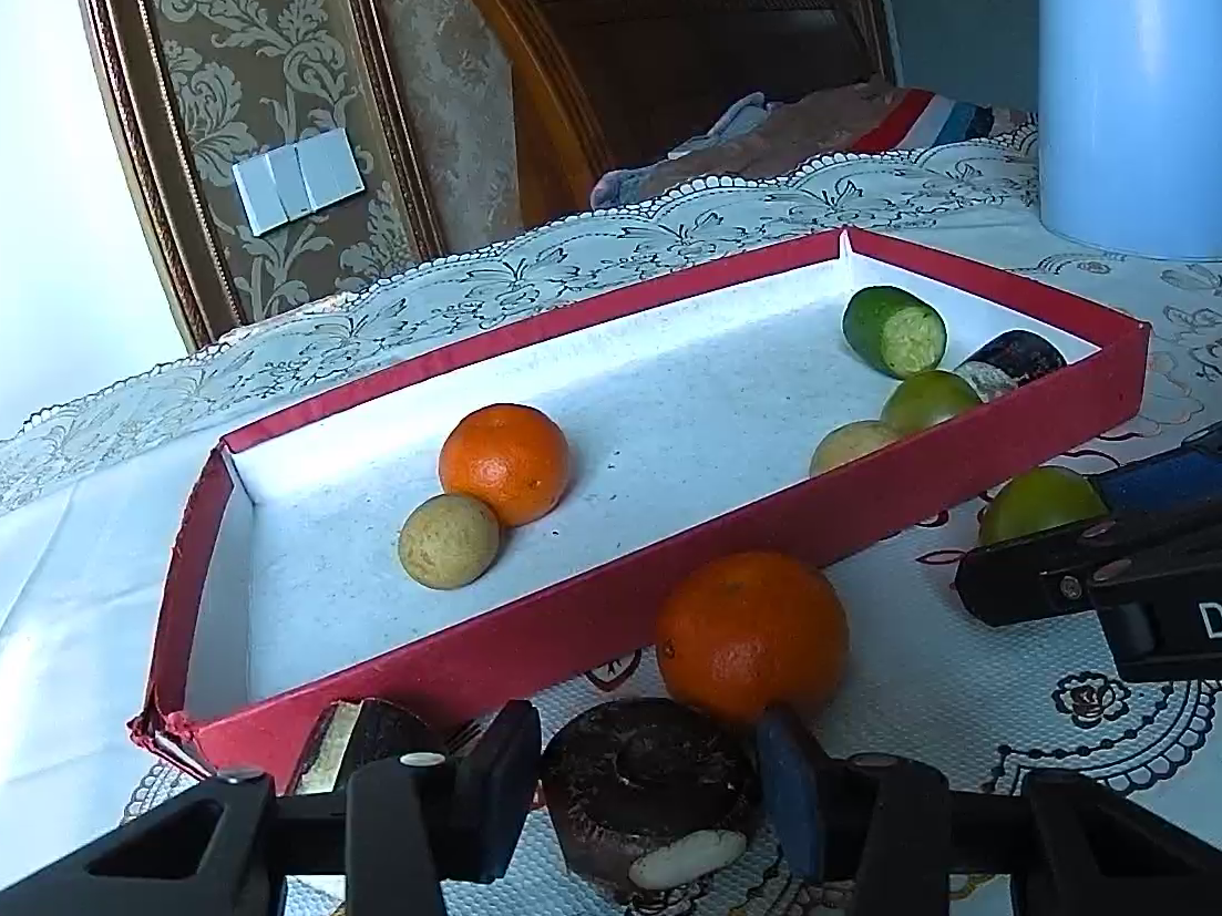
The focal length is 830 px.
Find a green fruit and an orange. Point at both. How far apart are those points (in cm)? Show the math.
Green fruit: at (1047, 496), depth ≈ 18.1 cm
Orange: at (752, 631), depth ≈ 17.1 cm
Difference across the image ≈ 7.8 cm
Depth difference = 18.1 − 17.1 = 1.0 cm
Straight-line distance = √(difference across the image² + depth difference²) = √(7.8² + 1.0²) = 7.9 cm
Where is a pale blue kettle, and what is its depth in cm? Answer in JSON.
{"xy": [1158, 1], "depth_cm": 32.8}
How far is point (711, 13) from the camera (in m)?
1.585
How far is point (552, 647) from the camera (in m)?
0.195
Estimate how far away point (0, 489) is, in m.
0.462
